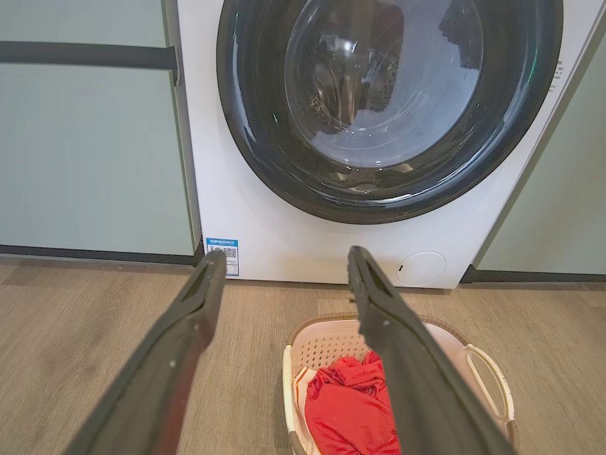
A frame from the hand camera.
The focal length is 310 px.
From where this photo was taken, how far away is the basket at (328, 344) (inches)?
approx. 20.9 inches
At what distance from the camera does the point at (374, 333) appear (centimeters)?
approx. 8.2 centimeters
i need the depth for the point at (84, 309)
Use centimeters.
approx. 66.0 centimeters
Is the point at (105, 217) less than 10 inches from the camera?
no
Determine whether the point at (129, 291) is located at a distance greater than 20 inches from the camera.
yes
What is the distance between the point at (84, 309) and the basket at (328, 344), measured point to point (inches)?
approx. 21.2 inches
